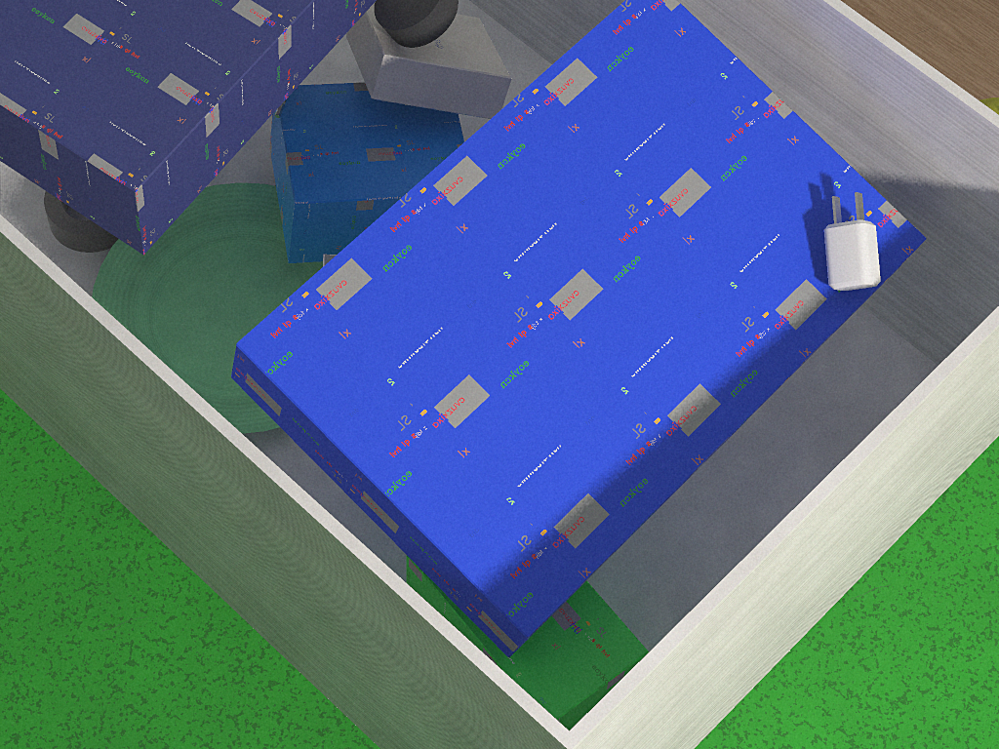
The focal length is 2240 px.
the spot at pixel (214, 181) camera range - 1.36 m.
the box at (349, 162) depth - 1.28 m.
farther one between the spot at pixel (574, 136) and the spot at pixel (517, 86) - The spot at pixel (517, 86).
straight-line distance the charger at (852, 250) to the spot at pixel (906, 580) - 0.21 m.
